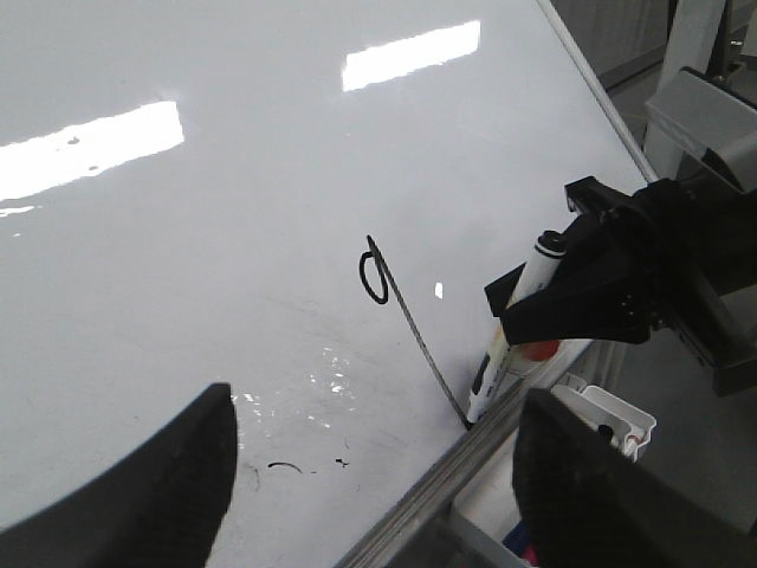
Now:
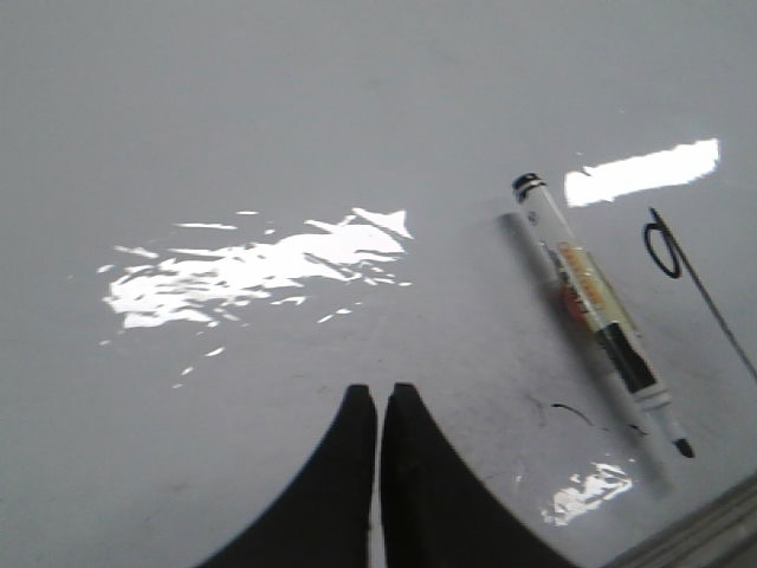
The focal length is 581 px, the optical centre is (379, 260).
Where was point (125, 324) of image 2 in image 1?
out of view
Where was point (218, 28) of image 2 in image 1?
out of view
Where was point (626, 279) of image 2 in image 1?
[340, 317]
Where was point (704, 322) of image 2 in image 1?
[404, 341]
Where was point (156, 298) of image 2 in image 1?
out of view
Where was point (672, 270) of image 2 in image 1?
[381, 296]
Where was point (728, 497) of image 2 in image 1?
[409, 496]
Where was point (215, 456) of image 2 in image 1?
out of view
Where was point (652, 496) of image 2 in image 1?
[349, 518]
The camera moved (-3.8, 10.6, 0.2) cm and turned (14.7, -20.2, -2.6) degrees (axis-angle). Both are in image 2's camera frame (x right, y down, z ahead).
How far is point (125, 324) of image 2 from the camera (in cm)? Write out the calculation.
Same point in image 1: out of view, so can't triangulate
Estimated depth ≈ 20.9 cm
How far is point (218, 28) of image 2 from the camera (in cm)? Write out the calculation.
Same point in image 1: out of view, so can't triangulate
Estimated depth ≈ 28.6 cm
